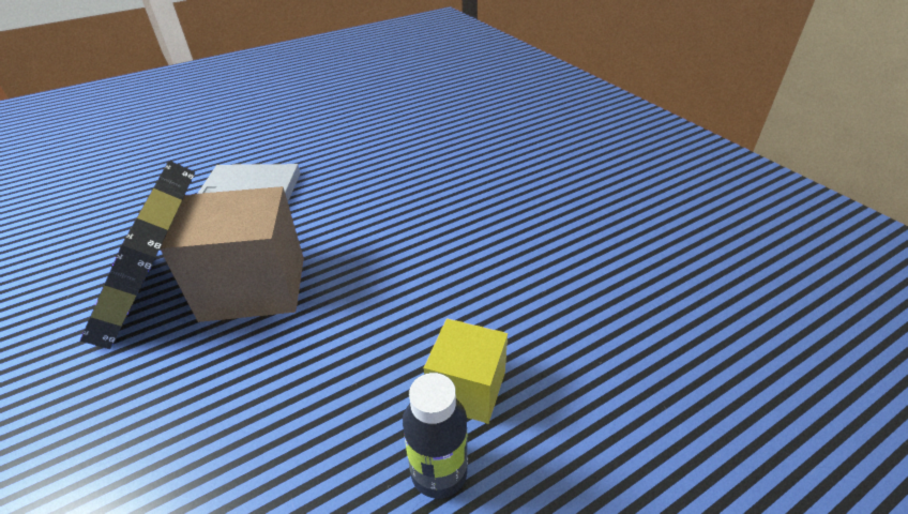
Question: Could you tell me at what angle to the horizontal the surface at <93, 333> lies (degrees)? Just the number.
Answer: 90

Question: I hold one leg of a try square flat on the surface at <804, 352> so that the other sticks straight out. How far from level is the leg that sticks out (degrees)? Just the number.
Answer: 90

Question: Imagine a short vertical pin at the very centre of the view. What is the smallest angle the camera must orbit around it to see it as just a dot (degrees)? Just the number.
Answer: 48

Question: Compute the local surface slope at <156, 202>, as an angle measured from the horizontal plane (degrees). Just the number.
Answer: 38

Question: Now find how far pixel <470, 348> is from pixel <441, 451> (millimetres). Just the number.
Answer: 101

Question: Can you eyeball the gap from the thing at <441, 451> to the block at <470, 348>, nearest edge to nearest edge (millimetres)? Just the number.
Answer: 28

